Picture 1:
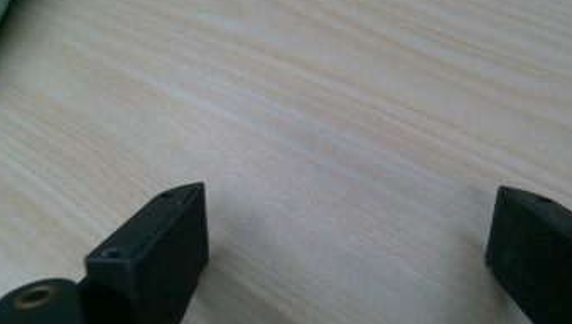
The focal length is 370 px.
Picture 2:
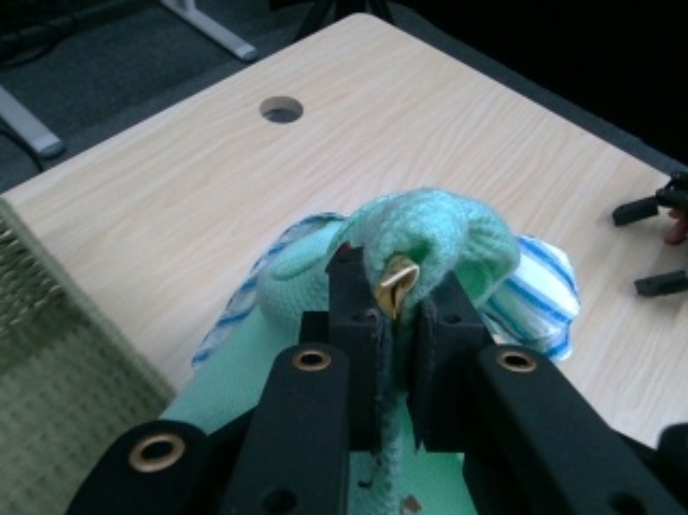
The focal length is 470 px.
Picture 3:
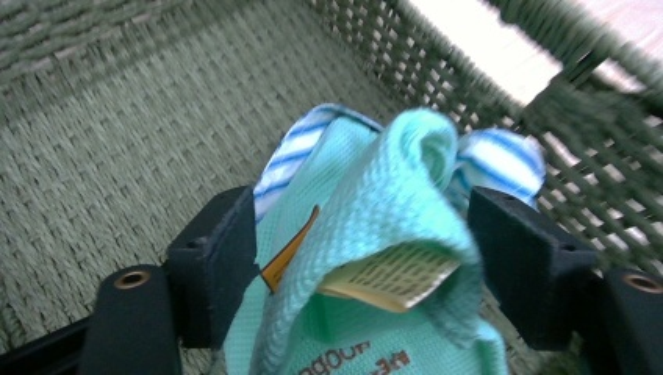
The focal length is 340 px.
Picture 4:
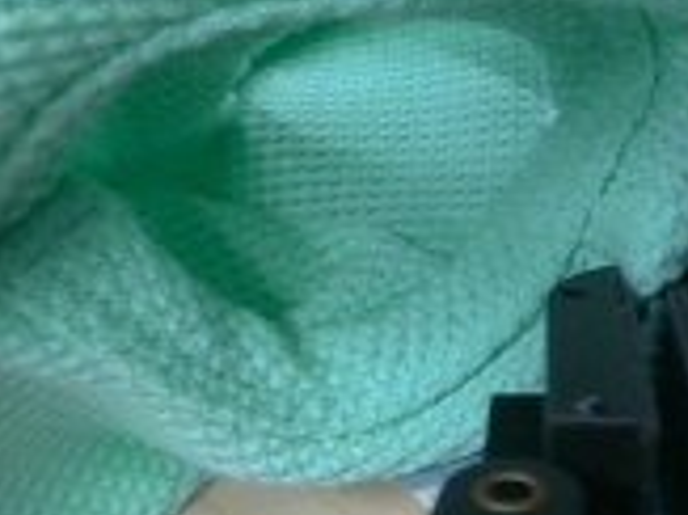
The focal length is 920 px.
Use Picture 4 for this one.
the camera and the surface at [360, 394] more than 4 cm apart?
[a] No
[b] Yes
[b] Yes
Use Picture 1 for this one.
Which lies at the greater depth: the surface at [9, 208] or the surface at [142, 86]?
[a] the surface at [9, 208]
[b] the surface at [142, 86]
[b] the surface at [142, 86]
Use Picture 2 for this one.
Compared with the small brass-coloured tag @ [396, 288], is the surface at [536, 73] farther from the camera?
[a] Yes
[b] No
[a] Yes
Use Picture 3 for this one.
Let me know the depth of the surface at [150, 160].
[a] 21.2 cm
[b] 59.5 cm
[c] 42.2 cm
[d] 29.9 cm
[a] 21.2 cm
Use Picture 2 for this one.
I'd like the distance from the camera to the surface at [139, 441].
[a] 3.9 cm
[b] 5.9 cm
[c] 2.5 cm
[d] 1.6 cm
[b] 5.9 cm
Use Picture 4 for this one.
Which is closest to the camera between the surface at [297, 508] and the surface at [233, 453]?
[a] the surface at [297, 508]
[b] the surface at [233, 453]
[b] the surface at [233, 453]
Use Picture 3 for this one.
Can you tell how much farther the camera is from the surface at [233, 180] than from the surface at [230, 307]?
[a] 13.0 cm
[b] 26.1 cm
[a] 13.0 cm
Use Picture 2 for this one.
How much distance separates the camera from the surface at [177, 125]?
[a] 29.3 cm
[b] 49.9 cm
[b] 49.9 cm
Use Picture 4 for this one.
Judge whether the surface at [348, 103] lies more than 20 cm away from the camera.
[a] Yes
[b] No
[b] No
